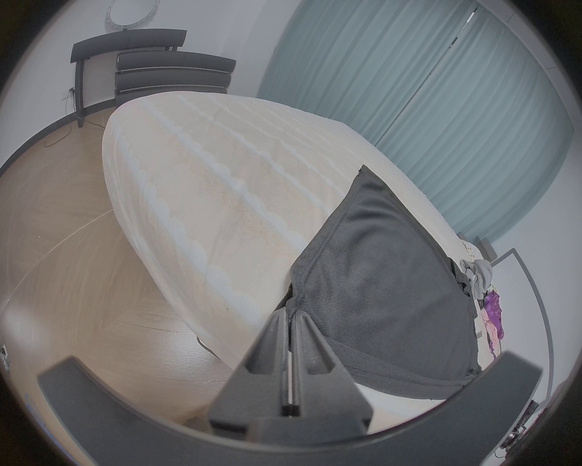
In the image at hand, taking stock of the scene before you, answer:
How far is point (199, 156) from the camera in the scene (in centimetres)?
15.9

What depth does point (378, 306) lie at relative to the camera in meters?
0.149

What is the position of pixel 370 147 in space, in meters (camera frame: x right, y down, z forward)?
(0.515, -0.546, 0.866)

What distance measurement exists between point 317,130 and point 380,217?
38.4 cm

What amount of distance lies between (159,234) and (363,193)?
30.5 centimetres

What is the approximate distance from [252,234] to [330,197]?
14.1cm

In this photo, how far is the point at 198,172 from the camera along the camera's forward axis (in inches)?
5.77

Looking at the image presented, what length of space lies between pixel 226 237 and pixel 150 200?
9.1 cm

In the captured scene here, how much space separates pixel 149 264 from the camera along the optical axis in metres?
0.165

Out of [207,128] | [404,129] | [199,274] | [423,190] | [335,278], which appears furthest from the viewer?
[423,190]

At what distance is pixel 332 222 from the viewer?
0.606 feet

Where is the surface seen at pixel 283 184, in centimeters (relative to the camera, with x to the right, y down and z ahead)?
(-0.8, -6.1, 19.3)

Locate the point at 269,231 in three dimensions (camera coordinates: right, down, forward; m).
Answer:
(-0.019, -0.001, 0.144)

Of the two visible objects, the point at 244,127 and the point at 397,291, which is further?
the point at 244,127

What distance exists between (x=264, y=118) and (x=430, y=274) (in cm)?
50.3

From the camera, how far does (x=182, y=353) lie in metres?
0.311

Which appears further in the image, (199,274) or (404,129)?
(404,129)

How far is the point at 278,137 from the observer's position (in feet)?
0.913

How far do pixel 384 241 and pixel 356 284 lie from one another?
0.111 meters

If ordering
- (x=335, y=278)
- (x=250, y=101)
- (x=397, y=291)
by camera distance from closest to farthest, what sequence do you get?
(x=335, y=278), (x=397, y=291), (x=250, y=101)

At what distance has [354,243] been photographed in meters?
0.183

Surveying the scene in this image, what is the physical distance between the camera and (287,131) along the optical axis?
1.092 feet

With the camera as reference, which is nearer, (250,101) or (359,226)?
(359,226)
